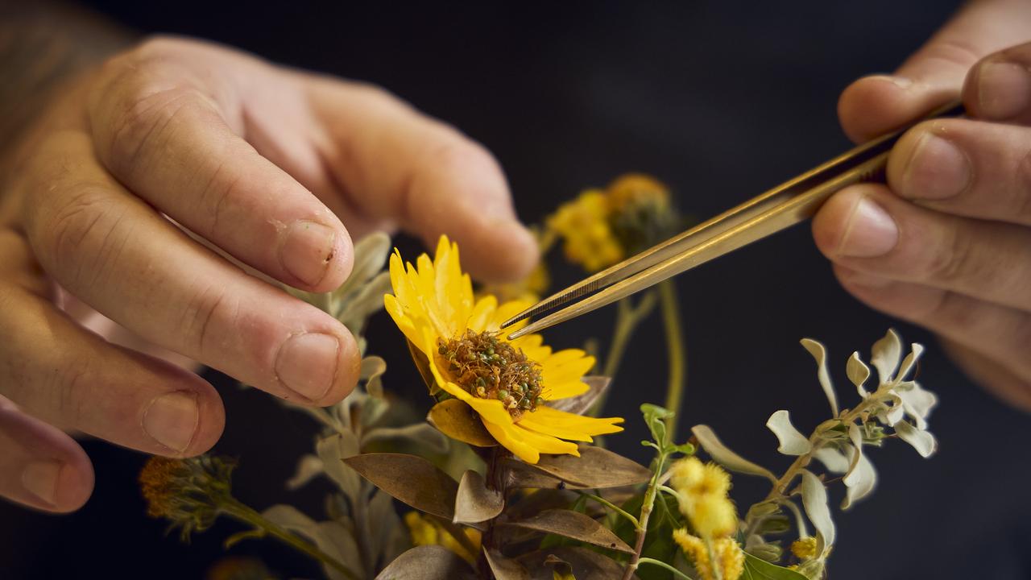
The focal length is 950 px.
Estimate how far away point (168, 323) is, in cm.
18.7
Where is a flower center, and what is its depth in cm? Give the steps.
Location: (493, 370)
Endpoints: (438, 338), (544, 400)
Size in pixels = sqrt((544 - 438)^2 + (400 - 338)^2) = 123 px
Physical size: about 2.2 cm
Depth = focal length * physical size / size in pixels = 950 * 2.2 / 123 = 17.0 cm
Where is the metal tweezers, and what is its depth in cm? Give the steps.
Location: (721, 232)
Endpoints: (511, 334), (962, 112)
Size in pixels = sqrt((962 - 511)^2 + (334 - 112)^2) = 503 px
Physical size: about 10.9 cm
Depth = focal length * physical size / size in pixels = 950 * 10.9 / 503 = 20.6 cm
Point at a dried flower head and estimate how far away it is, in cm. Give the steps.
Location: (490, 358)
Endpoints: (392, 261), (577, 451)
Size in pixels = sqrt((577 - 392)^2 + (451 - 261)^2) = 265 px
Physical size: about 4.7 cm
Depth = focal length * physical size / size in pixels = 950 * 4.7 / 265 = 16.8 cm
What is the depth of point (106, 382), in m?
0.19
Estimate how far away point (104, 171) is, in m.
0.21
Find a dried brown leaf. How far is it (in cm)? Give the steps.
Location: (581, 470)
Endpoints: (512, 470), (650, 470)
Size in pixels = 650 - 512 = 138 px
Physical size: about 2.4 cm
Depth = focal length * physical size / size in pixels = 950 * 2.4 / 138 = 16.5 cm
